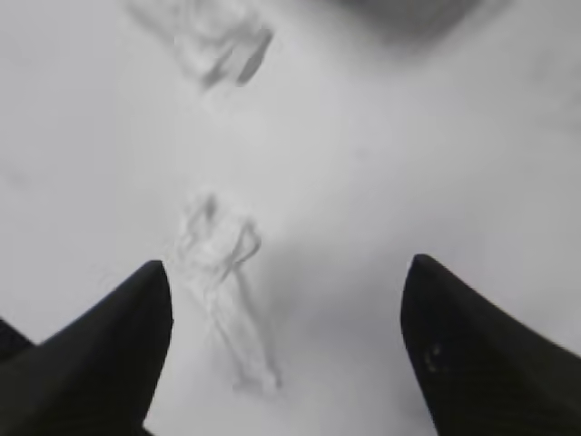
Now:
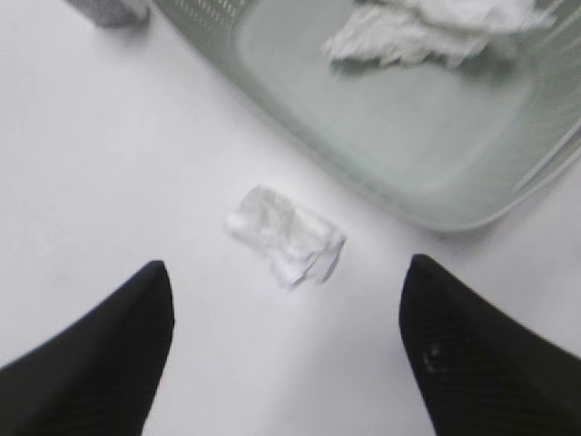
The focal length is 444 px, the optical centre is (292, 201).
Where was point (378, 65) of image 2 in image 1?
out of view
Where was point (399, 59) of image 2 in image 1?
out of view
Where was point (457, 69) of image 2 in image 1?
out of view
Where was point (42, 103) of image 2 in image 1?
out of view
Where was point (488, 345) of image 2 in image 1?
on the gripper
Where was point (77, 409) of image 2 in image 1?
on the gripper
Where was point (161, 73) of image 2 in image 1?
out of view
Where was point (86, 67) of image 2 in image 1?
out of view
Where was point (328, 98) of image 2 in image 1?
out of view
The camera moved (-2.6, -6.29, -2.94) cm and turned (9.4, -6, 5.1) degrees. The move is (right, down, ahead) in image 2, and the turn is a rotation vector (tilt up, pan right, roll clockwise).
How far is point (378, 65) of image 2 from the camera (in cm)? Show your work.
In image 1: out of view, so can't triangulate
Depth ≈ 28.7 cm
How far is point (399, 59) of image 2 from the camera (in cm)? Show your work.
In image 1: out of view, so can't triangulate
Depth ≈ 28.4 cm
